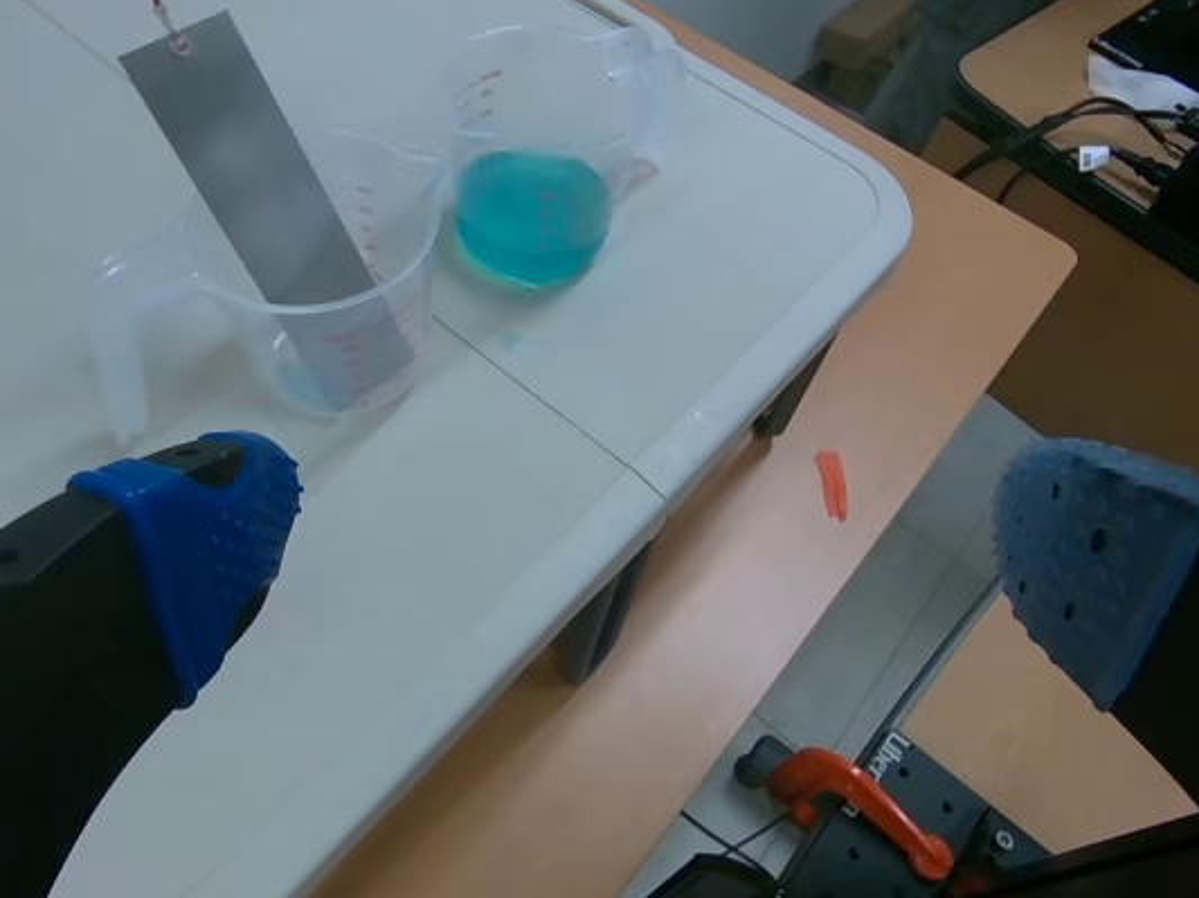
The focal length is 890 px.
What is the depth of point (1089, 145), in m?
1.002
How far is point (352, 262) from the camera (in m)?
0.369
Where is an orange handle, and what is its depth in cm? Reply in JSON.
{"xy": [815, 773], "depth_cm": 52.4}
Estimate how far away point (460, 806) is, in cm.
51.3
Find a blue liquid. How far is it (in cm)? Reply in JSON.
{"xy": [536, 210], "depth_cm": 40.5}
